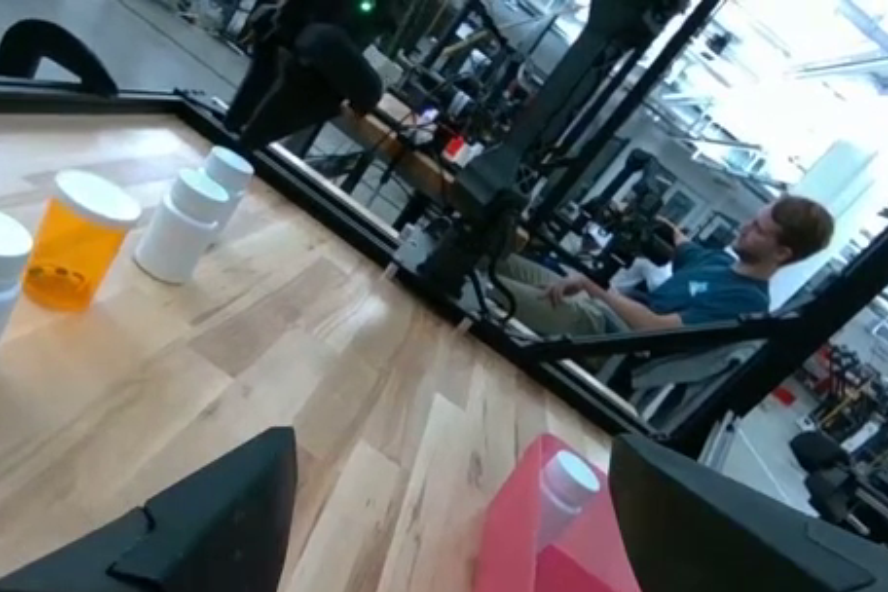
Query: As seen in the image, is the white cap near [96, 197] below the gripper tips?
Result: No
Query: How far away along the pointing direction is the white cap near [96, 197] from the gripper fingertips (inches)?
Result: Approx. 9.5 inches
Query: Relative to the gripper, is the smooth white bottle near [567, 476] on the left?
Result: No
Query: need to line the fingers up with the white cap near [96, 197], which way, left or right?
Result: Left
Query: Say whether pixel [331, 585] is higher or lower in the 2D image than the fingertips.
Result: Lower
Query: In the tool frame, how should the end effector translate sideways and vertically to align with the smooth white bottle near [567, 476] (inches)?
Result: Right: 3.7 inches; down: 6.3 inches
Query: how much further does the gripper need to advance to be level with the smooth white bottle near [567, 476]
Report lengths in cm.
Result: Approx. 26.3 centimeters
